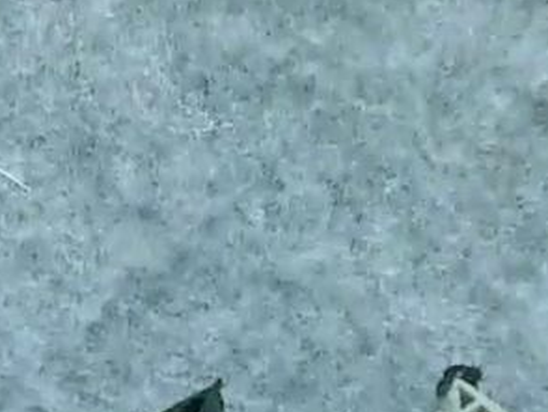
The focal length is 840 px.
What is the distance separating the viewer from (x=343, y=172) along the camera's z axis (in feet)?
0.448

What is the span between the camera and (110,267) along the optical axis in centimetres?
13.7

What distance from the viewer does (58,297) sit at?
0.448 feet

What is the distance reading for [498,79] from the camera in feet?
0.450

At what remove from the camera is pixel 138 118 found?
0.140 meters

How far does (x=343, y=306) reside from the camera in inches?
5.25

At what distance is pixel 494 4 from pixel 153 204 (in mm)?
63

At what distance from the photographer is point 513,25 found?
0.454ft

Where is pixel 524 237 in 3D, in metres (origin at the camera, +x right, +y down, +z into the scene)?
(0.039, 0.005, 0.133)

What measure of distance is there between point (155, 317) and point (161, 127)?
1.23 inches

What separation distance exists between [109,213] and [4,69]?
0.100 ft

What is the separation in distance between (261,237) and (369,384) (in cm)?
2.9

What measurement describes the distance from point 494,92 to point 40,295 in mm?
80

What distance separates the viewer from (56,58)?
142 mm

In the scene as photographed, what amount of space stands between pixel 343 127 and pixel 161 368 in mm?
49

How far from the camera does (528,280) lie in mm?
132

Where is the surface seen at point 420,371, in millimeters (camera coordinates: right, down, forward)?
(23, 26, 131)

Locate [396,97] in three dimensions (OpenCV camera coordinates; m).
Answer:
(0.020, -0.017, 0.138)
